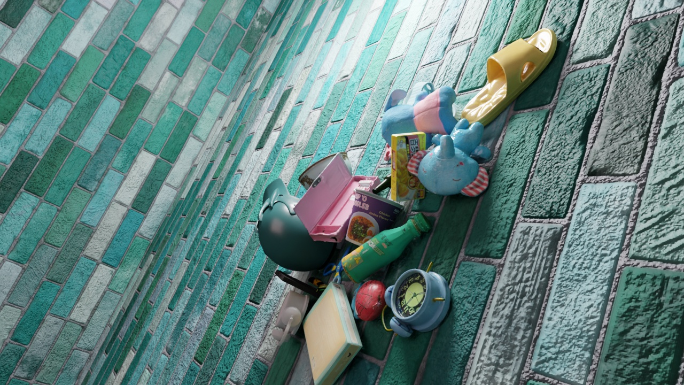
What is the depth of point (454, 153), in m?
0.975
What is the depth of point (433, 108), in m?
1.216
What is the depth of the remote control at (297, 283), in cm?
122.9
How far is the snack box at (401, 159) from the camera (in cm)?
110.5
